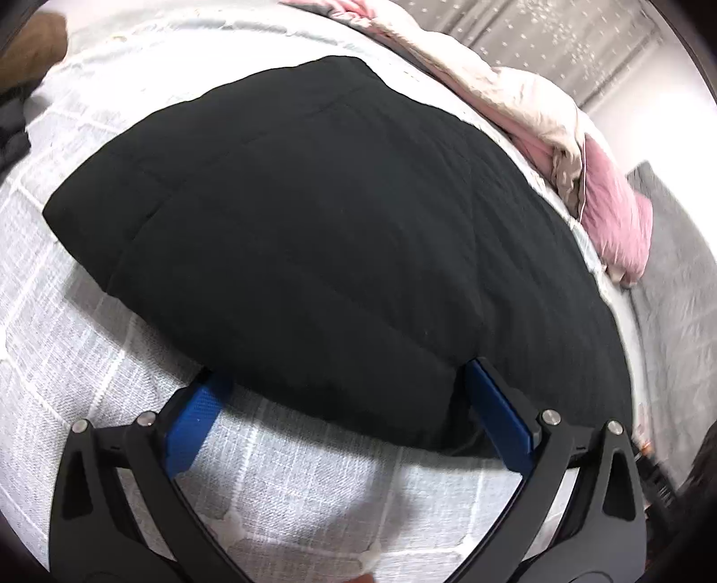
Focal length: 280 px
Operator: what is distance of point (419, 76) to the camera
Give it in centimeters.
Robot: 47.7 centimeters
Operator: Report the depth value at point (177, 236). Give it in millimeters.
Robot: 79 millimeters
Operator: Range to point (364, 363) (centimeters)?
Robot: 9.3 centimeters
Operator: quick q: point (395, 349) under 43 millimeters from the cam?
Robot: no
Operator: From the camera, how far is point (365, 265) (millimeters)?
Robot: 103 millimeters
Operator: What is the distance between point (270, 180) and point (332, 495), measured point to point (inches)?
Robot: 5.5 inches
